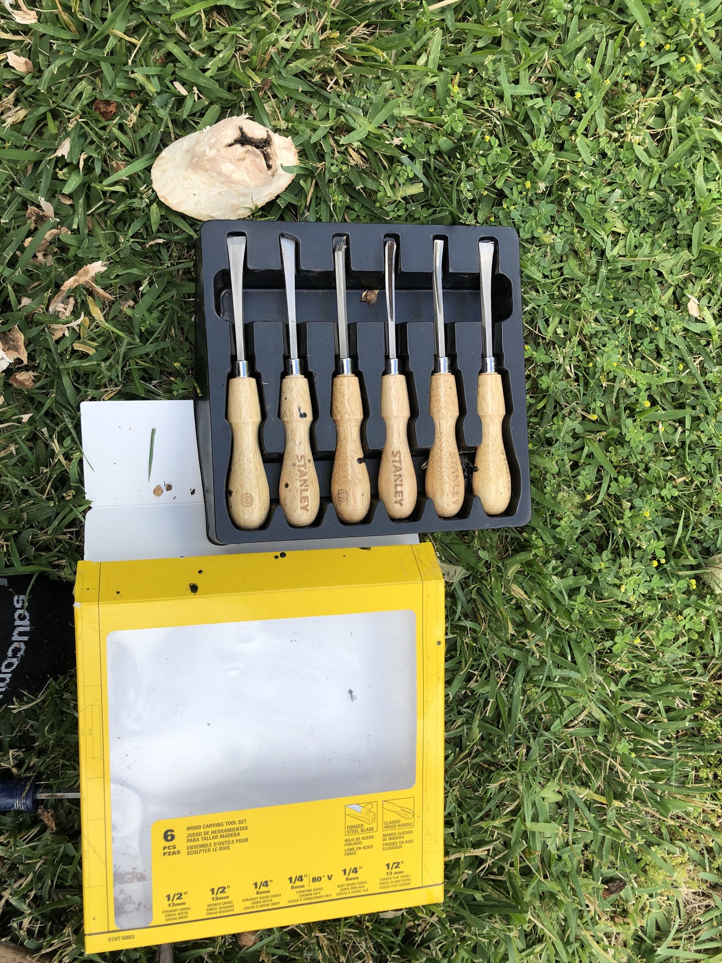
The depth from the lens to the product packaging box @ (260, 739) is 460 mm.
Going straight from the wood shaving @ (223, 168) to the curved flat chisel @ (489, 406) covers 210 mm.
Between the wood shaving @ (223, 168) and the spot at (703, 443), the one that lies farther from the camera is the spot at (703, 443).
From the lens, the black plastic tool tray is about 502 mm away.
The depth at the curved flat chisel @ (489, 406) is 504 mm.
